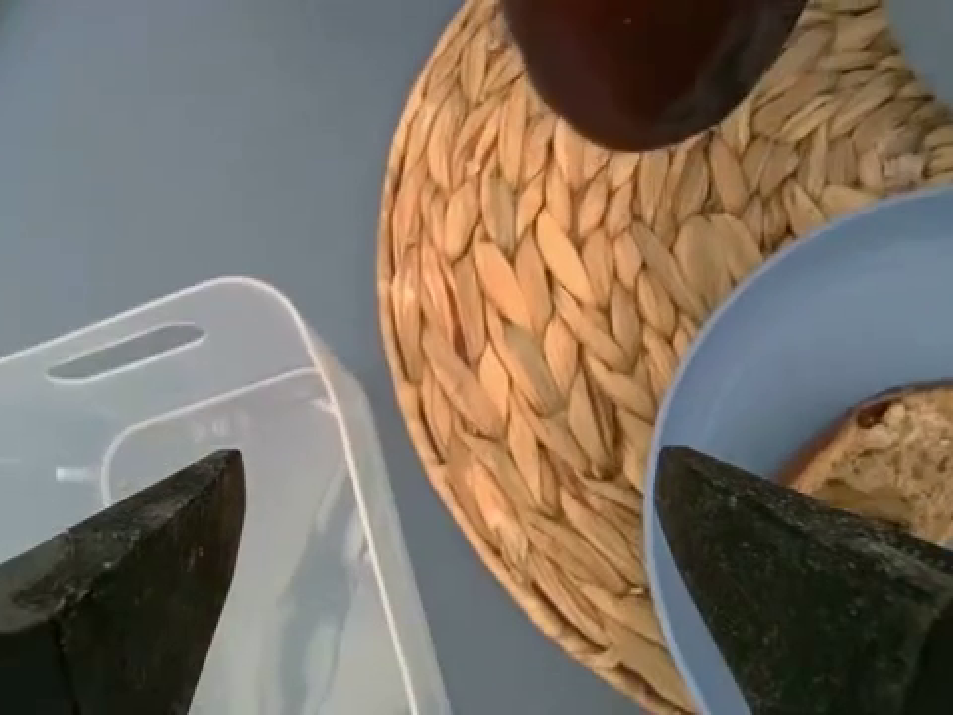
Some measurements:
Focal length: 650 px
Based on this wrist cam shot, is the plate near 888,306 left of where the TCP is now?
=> Nope
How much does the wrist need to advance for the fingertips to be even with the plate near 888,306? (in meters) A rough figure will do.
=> About 0.09 m
